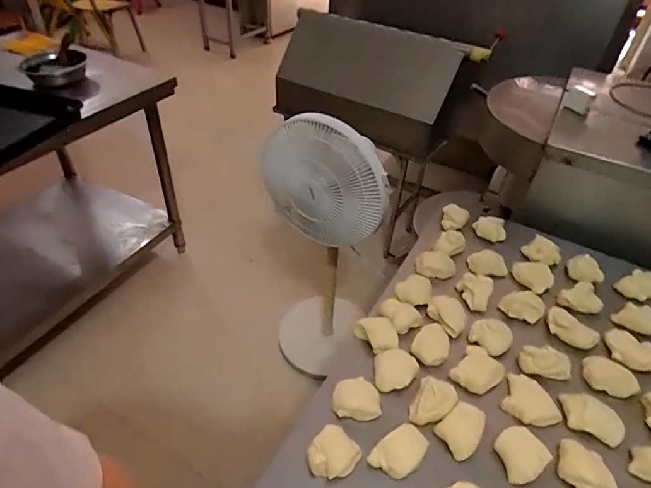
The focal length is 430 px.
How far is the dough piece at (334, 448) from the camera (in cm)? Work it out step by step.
Edges: (312, 474), (349, 437)
Physical size ≈ 6.6 cm
Size in the image = √((349 - 312)² + (474 - 437)²) = 52 px
Depth = focal length · physical size / size in the image = 430 · 6.6 / 52 = 54.6 cm
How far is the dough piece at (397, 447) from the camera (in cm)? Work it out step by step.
Edges: (372, 467), (414, 425)
Physical size ≈ 7.4 cm
Size in the image = √((414 - 372)² + (467 - 425)²) = 59 px
Depth = focal length · physical size / size in the image = 430 · 7.4 / 59 = 53.9 cm
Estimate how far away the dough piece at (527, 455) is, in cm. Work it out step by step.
Edges: (498, 434), (539, 476)
Physical size ≈ 7.4 cm
Size in the image = √((539 - 498)² + (476 - 434)²) = 59 px
Depth = focal length · physical size / size in the image = 430 · 7.4 / 59 = 53.9 cm
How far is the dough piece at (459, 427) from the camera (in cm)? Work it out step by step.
Edges: (484, 412), (448, 448)
Physical size ≈ 6.7 cm
Size in the image = √((484 - 448)² + (448 - 412)²) = 51 px
Depth = focal length · physical size / size in the image = 430 · 6.7 / 51 = 56.5 cm
